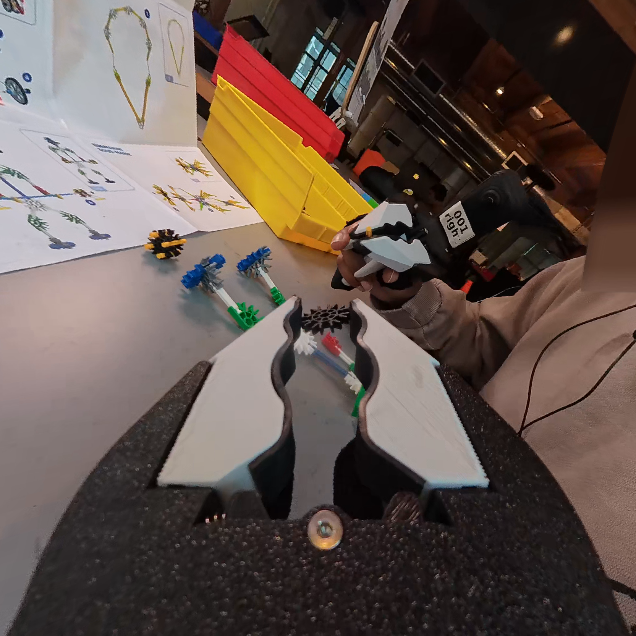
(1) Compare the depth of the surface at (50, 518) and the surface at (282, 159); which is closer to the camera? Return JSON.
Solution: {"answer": "surface at (50, 518)"}
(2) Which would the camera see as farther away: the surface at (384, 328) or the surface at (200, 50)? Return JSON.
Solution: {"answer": "surface at (200, 50)"}
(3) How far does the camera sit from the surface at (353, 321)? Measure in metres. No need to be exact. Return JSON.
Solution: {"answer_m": 0.13}
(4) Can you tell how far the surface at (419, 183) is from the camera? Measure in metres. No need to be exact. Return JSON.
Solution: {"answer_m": 4.99}
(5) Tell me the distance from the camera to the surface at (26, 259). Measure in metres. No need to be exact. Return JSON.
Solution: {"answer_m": 0.19}
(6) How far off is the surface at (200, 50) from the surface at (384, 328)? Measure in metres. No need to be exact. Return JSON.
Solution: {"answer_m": 3.41}
